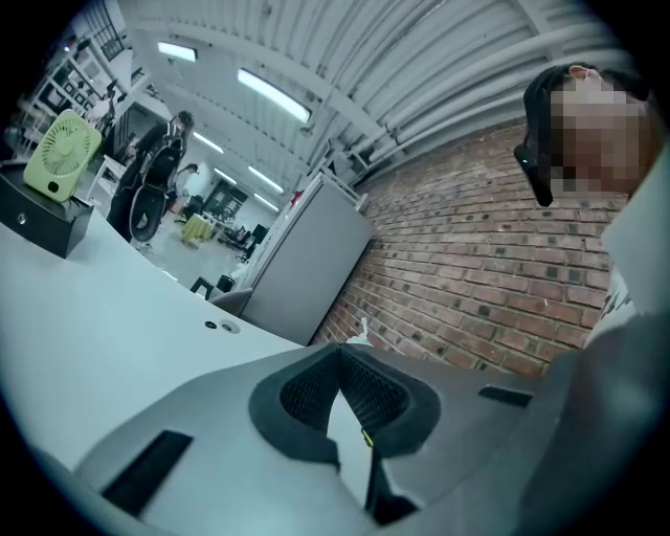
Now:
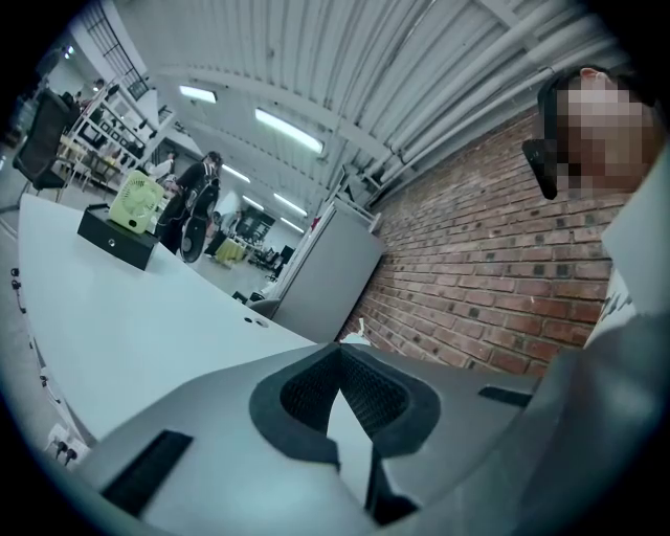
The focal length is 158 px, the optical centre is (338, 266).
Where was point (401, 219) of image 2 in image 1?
[391, 202]
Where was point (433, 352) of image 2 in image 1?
[438, 352]
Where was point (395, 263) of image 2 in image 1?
[385, 248]
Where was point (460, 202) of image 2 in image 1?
[462, 190]
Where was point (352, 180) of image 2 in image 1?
[337, 156]
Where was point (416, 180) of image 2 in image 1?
[408, 163]
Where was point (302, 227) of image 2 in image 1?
[276, 205]
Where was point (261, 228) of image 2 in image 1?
[232, 205]
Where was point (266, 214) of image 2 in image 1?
[238, 189]
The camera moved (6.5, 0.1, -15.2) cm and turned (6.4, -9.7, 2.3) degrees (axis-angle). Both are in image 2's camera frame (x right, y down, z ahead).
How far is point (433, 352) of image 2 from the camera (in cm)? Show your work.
Same point in image 1: (438, 352)
Lens distortion: too large to triangulate
Depth ≈ 51.2 cm
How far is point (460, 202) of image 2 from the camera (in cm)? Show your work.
Same point in image 1: (462, 190)
Lens distortion: too large to triangulate
Depth ≈ 77.8 cm
